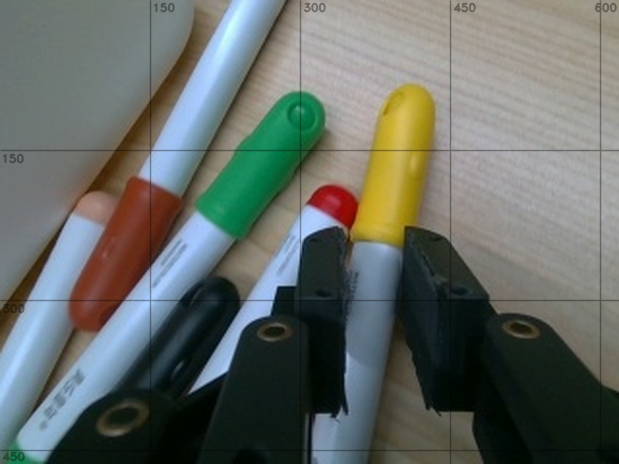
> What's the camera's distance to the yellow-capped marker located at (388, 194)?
Somewhere near 3.5 inches.
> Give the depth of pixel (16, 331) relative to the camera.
Roughly 5.1 inches.
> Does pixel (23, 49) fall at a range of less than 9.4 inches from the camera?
Yes.
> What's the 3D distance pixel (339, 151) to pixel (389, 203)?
My estimate is 1.8 inches.
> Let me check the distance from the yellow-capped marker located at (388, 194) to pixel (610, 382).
I'd say 2.9 inches.
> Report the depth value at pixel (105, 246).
Close to 4.9 inches.
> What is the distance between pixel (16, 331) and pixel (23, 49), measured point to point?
The distance is about 3.1 inches.
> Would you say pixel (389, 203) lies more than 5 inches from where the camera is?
No.
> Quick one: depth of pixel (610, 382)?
Roughly 3.9 inches from the viewpoint.
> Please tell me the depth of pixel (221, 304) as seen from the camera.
Maybe 4.5 inches.
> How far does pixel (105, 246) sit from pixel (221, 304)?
I get 1.6 inches.
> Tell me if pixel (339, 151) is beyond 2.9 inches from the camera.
Yes.
